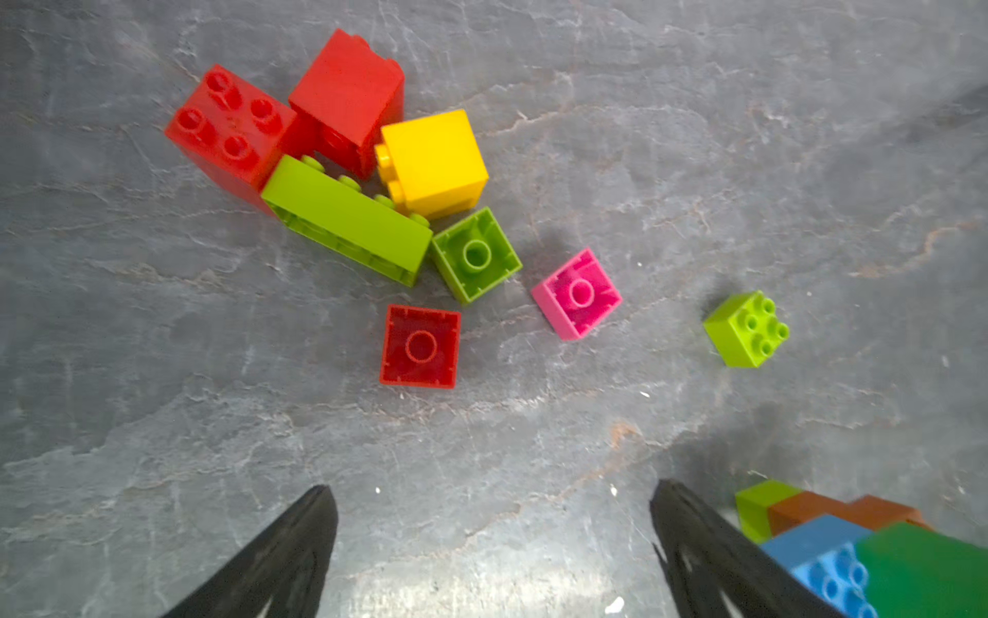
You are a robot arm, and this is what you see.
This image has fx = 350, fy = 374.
Q: Lateral offset, tool tip to the red square lego brick @ (423, 331)?
A: left: 1 inch
Q: Lateral offset, tool tip to the blue brick @ (814, 550)?
A: right: 6 inches
Q: Does reaching the green brick @ (324, 209) mean moving the hand left or right?
A: left
Q: What depth does the camera see the red square lego brick @ (423, 331) at?
A: 6 inches
Q: Would the blue brick @ (814, 550) remain out ahead of the end effector after it moves 2.4 inches forward?
A: no
